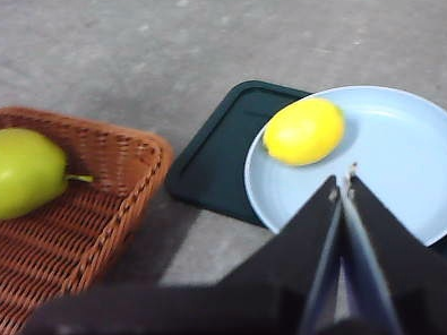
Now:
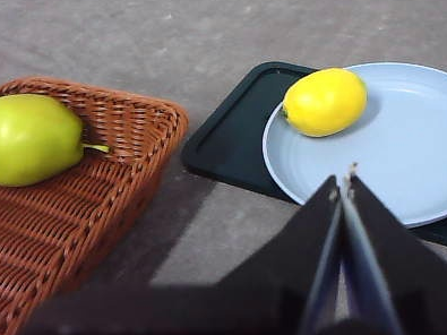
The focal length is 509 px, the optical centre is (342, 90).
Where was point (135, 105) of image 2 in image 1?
[118, 138]
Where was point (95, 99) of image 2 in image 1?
[78, 130]
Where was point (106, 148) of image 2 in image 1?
[90, 178]
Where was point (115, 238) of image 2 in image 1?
[105, 273]
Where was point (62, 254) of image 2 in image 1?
hidden
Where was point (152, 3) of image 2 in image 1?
[127, 12]
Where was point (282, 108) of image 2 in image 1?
[263, 138]
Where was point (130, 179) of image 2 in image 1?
[119, 219]
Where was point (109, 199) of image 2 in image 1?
[99, 241]
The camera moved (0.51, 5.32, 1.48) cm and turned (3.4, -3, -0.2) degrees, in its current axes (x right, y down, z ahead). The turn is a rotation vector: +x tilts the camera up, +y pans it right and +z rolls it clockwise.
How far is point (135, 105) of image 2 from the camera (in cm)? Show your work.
Match in image 1: (118, 138)
Lens distortion: small
Corrected for the turn = (118, 138) rotated by (-3.4, 3, 0.2) degrees = (147, 167)
Parallax in y = 167 - 105 = 62 px
Pixels from centre = 167 - 90 = 77 px
Depth = (focal length · move down - pixels from centre · move ahead) / parallax = (509 · 5.32 - 77 · 1.48) / 62 = (2707.88 - 113.96) / 62 = 2593.92 / 62 = 41.8 cm
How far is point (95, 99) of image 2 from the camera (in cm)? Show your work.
Match in image 1: (78, 130)
Lens distortion: small
Corrected for the turn = (78, 130) rotated by (-3.4, 3, 0.2) degrees = (109, 158)
Parallax in y = 158 - 99 = 59 px
Pixels from centre = 158 - 90 = 68 px
Depth = (focal length · move down - pixels from centre · move ahead) / parallax = (509 · 5.32 - 68 · 1.48) / 59 = (2707.88 - 100.64) / 59 = 2607.24 / 59 = 44.2 cm
